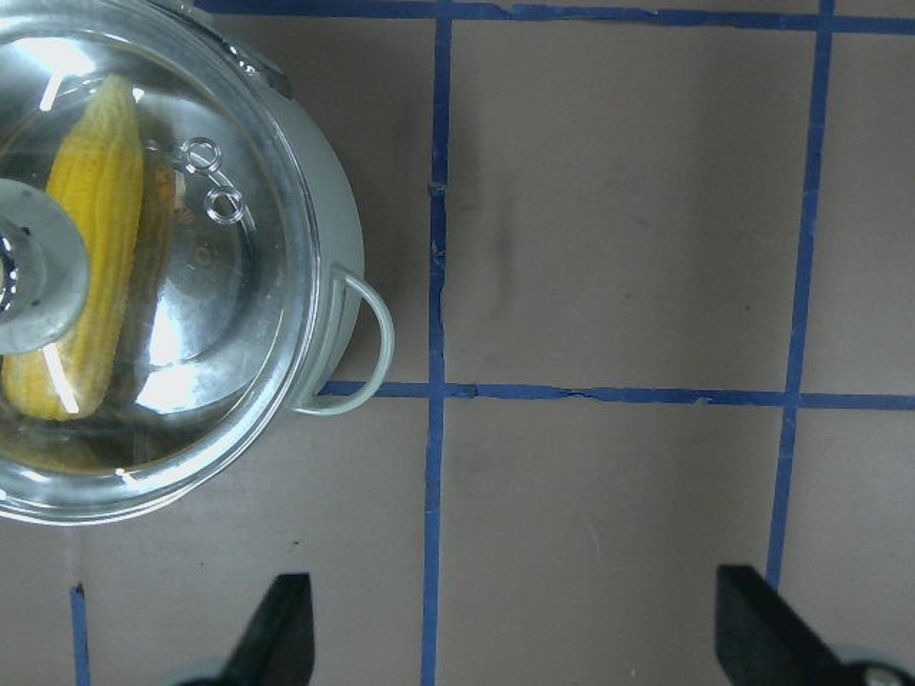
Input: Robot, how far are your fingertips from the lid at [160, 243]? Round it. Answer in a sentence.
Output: From the end effector fingertips to the lid at [160, 243] it is 31 cm.
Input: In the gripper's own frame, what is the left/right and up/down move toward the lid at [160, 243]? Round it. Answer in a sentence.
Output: To line the gripper up with the lid at [160, 243] in its own frame, it should move 19 cm to the left and 9 cm up.
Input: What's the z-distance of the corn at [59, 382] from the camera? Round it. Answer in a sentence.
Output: Relative to the camera, the corn at [59, 382] sits at a depth of 34 cm.
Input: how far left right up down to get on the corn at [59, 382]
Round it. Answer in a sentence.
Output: The sideways and vertical offset from the gripper's axis to the corn at [59, 382] is 22 cm to the left and 2 cm up.
